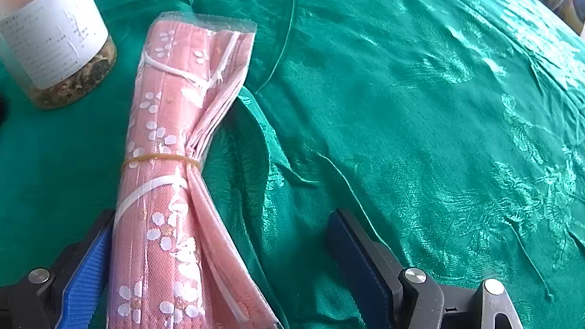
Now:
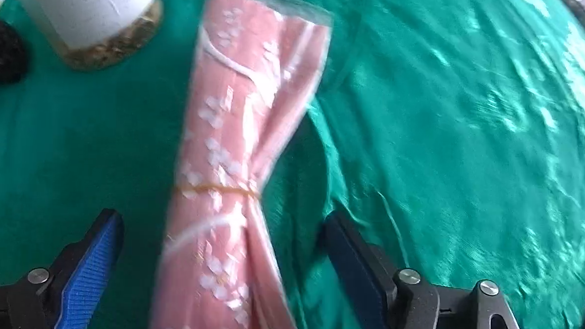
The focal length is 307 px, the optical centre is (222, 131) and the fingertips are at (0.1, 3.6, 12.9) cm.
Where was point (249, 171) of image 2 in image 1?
[186, 142]
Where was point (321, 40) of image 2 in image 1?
[248, 43]
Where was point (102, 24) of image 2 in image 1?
[64, 63]
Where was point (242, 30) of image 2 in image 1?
[176, 45]
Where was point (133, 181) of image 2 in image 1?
[96, 187]
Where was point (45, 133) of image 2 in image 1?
[22, 163]
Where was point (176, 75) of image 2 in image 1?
[129, 97]
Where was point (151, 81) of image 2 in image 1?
[109, 107]
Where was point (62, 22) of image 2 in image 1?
[30, 64]
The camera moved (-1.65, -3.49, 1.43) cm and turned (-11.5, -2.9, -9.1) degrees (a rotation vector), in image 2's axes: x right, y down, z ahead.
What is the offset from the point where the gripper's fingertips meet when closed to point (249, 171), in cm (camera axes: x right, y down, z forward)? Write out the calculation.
Same point in image 1: (186, 142)
Lens distortion: small
Corrected for the turn = (186, 142) rotated by (11.5, 2.9, 9.1) degrees = (205, 76)
Shift in y = 76 - 171 = -95 px
Pixels from centre = 76 - 131 = -55 px
Depth = (focal length * move down - pixels from centre * move ahead) / shift = (307 * (-3.49) - (-55) * 1.43) / (-95) = (-1071.43 - (-78.65)) / (-95) = -992.78 / (-95) = 10.5 cm
Right of the camera = (x - centre x) * depth / focal length = (249 - 222) * 10.5 / 307 = 0.9 cm
Down from the camera = (y - centre y) * depth / focal length = (171 - 131) * 10.5 / 307 = 1.4 cm
From the fingertips = (right, down, depth) - fingertips = (0.9, 1.4, 10.5) - (0.1, 3.6, 12.9) = (0.8, -2.2, -2.4) cm
Between the fingers? no
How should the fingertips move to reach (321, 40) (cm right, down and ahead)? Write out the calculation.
Same point in image 1: (248, 43)
Lens distortion: small
Corrected for the turn = (248, 43) rotated by (11.5, 2.9, 9.1) degrees = (287, -22)
Shift in y = -22 - 40 = -62 px
Pixels from centre = -22 - 131 = -153 px
Depth = (focal length * move down - pixels from centre * move ahead) / shift = (307 * (-3.49) - (-153) * 1.43) / (-62) = (-1071.43 - (-218.79)) / (-62) = -852.64 / (-62) = 13.8 cm
Right of the camera: about 4.8 cm
Down from the camera: about -4.3 cm
From the fingertips = (right, down, depth) - fingertips = (4.8, -4.3, 13.8) - (0.1, 3.6, 12.9) = (4.7, -7.9, 0.9) cm
Between the fingers? no
